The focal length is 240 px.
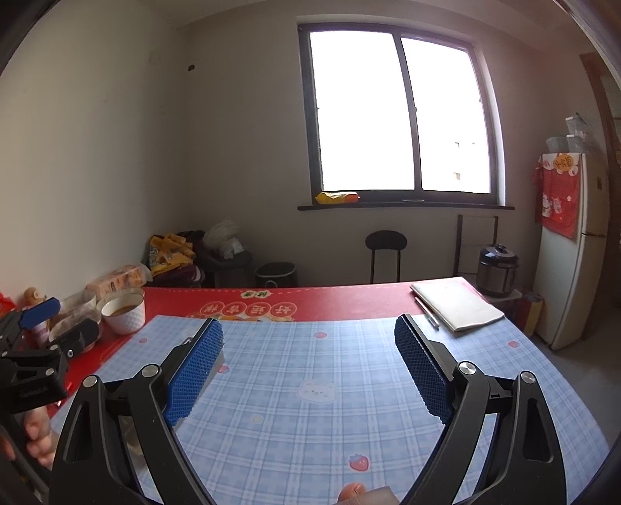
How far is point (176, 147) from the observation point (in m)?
1.295

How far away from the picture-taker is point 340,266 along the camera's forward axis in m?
1.468

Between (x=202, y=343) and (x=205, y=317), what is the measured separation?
0.585 metres

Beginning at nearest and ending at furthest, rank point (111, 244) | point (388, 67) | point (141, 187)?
point (111, 244)
point (141, 187)
point (388, 67)

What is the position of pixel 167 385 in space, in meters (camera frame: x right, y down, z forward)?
(-0.046, 0.042, 0.062)

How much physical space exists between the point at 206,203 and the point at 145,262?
1.884 ft

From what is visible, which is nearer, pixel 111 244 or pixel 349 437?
pixel 349 437

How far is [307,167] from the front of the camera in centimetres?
134.6

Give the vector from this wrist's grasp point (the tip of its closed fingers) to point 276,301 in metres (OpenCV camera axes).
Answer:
(-0.089, 0.088, 0.561)

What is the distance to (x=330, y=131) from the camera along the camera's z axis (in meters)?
1.389

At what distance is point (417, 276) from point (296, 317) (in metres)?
1.135

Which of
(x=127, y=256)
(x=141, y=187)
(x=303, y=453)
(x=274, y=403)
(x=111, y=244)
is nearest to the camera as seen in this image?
(x=303, y=453)

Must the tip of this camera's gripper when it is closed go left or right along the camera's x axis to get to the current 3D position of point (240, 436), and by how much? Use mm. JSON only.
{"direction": "left", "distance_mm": 96}

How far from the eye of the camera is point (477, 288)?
1.186 m

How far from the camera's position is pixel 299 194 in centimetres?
139.0

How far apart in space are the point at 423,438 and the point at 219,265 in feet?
3.813

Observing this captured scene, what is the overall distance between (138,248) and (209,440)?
3.545ft

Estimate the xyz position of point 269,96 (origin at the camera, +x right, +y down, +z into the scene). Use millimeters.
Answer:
(-228, -1009, 1240)

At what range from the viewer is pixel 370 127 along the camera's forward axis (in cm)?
135.6

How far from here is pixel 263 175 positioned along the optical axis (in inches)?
54.22

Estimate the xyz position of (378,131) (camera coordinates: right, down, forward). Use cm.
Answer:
(46.9, -82.8, 135.8)

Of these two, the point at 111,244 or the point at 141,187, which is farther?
the point at 141,187

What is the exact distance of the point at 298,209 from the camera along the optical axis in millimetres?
1411

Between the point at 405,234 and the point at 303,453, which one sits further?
the point at 405,234

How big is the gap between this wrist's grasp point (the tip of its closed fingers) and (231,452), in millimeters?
270

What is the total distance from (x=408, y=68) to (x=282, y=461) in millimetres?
1992

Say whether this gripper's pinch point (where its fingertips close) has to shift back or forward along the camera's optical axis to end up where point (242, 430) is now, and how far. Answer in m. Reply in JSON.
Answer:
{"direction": "forward", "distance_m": 0.146}
